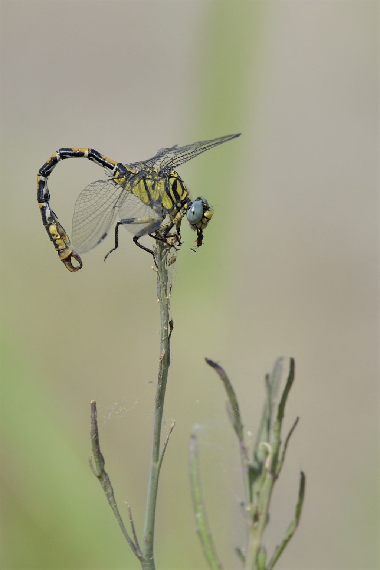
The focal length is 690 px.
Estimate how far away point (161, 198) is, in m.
0.174
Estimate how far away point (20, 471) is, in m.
0.173
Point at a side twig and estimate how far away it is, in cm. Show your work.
Pixel: (105, 479)
Edge pixels: (90, 402), (139, 559)
Size in pixels = √((139 − 90)² + (559 − 402)²) = 164 px
True size ≈ 2.8 cm
Distance = focal length × true size ÷ size in pixels = 690 × 2.8 ÷ 164 = 11.8 cm
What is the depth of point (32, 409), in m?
0.175
